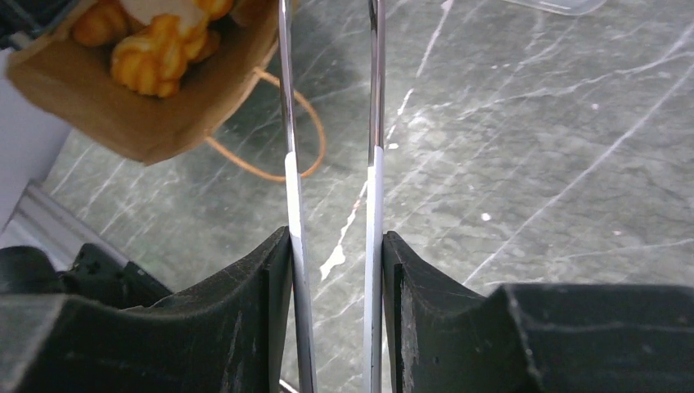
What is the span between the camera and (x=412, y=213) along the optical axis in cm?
33.7

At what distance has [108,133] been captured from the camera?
29.4cm

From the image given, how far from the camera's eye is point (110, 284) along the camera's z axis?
413 millimetres

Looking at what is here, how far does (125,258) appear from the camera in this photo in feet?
1.508

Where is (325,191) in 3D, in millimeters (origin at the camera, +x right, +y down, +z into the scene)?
(-30, -3, 376)

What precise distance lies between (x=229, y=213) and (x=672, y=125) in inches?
16.81

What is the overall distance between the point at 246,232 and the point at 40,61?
22.8 centimetres

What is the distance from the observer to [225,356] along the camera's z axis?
0.075 metres

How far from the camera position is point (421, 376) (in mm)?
76

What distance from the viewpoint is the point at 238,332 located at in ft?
0.276

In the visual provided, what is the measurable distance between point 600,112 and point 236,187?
372 mm

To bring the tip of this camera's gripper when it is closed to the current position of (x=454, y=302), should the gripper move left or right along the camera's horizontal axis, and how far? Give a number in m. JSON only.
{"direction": "right", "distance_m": 0.026}

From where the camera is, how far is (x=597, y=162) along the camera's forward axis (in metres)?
0.291

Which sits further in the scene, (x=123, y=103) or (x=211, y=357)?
(x=123, y=103)

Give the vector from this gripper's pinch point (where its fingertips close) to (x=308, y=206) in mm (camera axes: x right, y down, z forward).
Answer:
(-42, -6, 229)

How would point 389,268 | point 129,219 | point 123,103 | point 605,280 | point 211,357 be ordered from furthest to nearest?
point 129,219, point 123,103, point 605,280, point 389,268, point 211,357

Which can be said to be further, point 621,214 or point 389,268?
point 621,214

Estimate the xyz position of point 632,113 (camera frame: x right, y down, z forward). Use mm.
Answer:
(230, -67, 290)

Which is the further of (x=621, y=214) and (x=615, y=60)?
(x=615, y=60)

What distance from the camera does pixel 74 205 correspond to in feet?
1.703

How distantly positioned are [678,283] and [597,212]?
0.071 m

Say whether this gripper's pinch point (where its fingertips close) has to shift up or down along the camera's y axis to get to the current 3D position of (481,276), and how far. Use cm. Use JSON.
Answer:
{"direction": "down", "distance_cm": 5.1}

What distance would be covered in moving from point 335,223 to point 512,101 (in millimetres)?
205

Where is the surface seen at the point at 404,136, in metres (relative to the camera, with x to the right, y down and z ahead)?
(0.051, -0.059, 0.357)

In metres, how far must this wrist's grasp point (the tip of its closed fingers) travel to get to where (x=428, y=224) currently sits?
0.196

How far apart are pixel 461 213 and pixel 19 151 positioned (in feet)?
2.124

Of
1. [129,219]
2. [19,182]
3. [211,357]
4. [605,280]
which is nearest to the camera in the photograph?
[211,357]
